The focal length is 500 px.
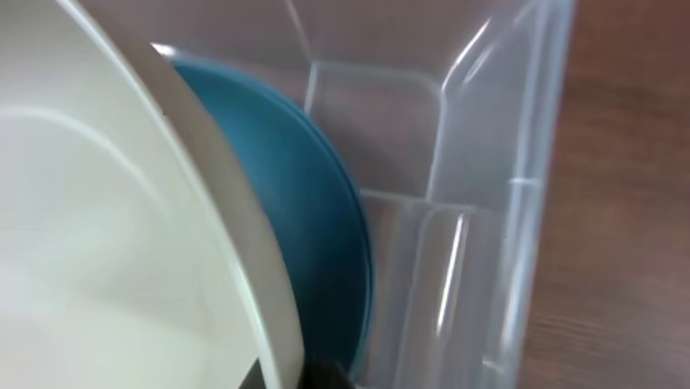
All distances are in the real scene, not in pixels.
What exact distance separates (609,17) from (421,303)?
18.5cm

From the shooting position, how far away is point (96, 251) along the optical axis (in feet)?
0.436

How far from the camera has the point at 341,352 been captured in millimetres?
193

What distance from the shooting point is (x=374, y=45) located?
0.281m

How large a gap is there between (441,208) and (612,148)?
0.094 meters

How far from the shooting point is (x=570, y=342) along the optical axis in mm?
266

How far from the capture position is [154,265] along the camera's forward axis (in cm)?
12.7

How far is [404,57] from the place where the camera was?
281mm

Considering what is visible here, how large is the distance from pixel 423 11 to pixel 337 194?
143mm

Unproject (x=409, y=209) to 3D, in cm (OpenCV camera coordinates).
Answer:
(3.5, 0.8, 27.6)

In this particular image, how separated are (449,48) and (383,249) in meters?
0.118

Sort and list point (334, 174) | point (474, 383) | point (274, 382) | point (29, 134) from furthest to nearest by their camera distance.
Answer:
1. point (474, 383)
2. point (334, 174)
3. point (29, 134)
4. point (274, 382)

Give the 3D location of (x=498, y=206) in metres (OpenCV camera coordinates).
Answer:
(0.082, 0.007, 0.274)

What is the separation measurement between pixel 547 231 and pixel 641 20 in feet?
0.409

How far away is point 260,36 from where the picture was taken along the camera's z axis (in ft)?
0.855

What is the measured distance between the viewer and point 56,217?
0.442 feet

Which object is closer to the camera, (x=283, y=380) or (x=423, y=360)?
(x=283, y=380)

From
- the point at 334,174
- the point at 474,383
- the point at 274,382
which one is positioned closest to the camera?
the point at 274,382

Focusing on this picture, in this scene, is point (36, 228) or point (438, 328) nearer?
point (36, 228)

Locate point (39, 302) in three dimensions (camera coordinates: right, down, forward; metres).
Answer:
(-0.090, 0.032, 0.140)

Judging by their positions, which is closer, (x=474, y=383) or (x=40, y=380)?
(x=40, y=380)

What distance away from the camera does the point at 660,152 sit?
0.893 feet

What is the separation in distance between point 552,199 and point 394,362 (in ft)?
0.397
